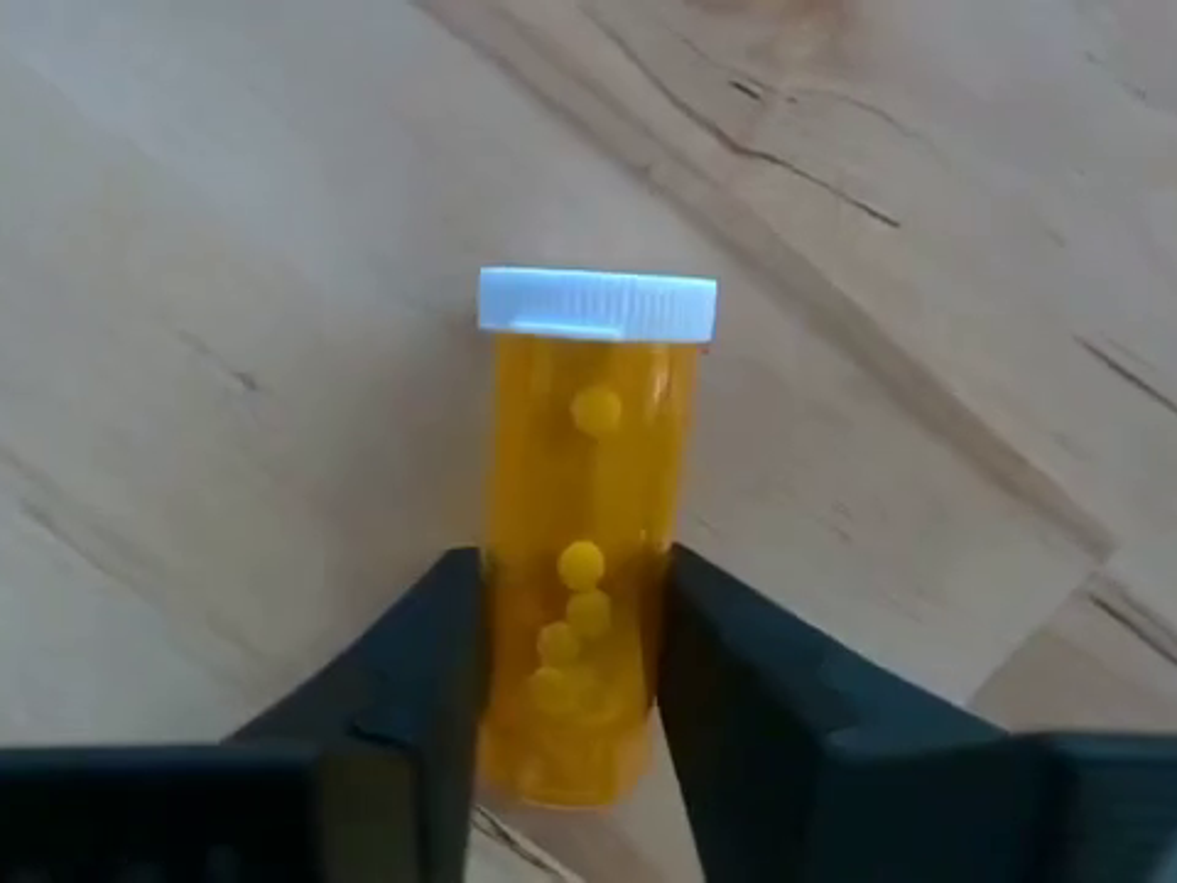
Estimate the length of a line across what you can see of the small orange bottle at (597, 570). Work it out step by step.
Real size ≈ 6.4 cm
Opposite edges: (597, 273), (597, 805)
Size in pixels = 805 - 273 = 532 px
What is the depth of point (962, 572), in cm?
10.6
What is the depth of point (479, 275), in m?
0.099
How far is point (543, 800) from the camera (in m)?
0.097
